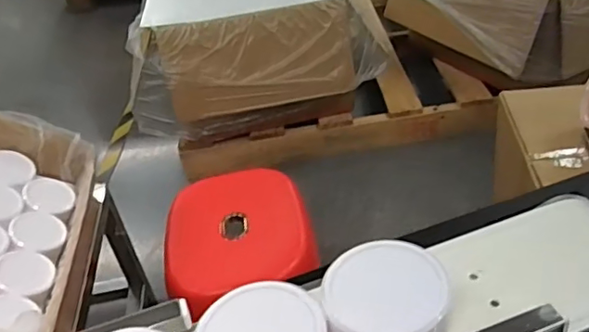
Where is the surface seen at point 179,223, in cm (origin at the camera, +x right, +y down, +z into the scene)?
(-20.4, 10.2, 103.0)

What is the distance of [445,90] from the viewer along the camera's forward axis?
1.664 meters

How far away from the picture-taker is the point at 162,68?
132.9cm

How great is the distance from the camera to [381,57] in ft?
4.723

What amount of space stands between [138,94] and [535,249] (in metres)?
1.147

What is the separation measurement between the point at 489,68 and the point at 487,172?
1.405 feet

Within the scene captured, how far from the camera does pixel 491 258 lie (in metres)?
0.385

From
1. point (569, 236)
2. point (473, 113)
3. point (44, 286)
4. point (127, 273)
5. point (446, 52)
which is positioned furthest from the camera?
point (446, 52)

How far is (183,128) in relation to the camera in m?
1.379

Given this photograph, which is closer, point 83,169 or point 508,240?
point 508,240

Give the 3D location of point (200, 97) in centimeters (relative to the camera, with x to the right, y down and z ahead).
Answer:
(-21.8, -16.1, 134.4)

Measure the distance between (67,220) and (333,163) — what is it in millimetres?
731

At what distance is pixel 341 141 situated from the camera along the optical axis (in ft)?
4.836

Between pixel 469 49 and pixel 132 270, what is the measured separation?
980mm

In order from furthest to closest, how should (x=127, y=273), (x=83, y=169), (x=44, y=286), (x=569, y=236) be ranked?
(x=127, y=273)
(x=83, y=169)
(x=44, y=286)
(x=569, y=236)

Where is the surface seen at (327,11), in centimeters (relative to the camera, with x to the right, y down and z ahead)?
(7.9, -35.8, 130.1)

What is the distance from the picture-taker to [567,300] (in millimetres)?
347

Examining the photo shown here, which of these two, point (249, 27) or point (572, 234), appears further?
point (249, 27)

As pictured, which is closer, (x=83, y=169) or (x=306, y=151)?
(x=83, y=169)

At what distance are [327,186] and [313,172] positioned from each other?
0.065 meters

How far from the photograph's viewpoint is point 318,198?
140.6 cm

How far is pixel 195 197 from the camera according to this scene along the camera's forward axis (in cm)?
105.6

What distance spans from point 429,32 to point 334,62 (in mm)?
369
